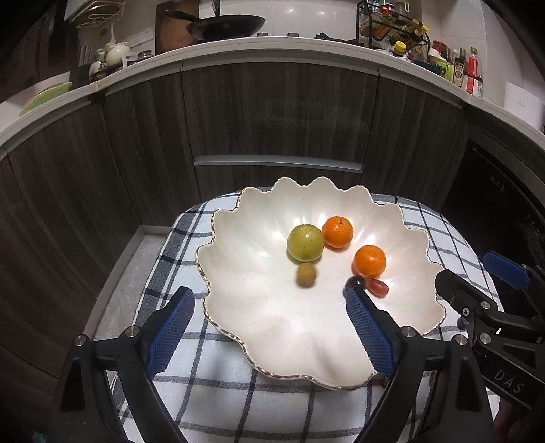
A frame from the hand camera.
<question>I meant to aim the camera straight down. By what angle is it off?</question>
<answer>48°</answer>
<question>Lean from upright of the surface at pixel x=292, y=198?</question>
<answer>37°</answer>
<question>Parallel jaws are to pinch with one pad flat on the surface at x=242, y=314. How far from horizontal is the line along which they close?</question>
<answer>39°</answer>
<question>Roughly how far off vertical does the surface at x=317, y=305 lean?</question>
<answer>88°</answer>
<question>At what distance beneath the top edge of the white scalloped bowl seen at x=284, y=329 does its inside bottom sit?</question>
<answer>6.2 cm</answer>
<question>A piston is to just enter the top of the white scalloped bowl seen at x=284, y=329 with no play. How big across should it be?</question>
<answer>27.3 cm</answer>
